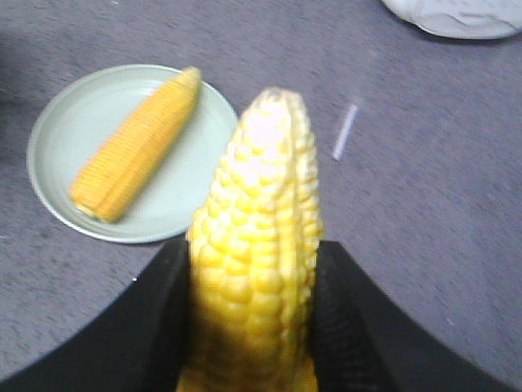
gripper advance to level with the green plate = 38.5 centimetres
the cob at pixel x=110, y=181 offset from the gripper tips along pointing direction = 29.0 centimetres
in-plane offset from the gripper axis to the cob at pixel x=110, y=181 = Left 11.4 centimetres, then down 10.7 centimetres
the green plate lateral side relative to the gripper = Left
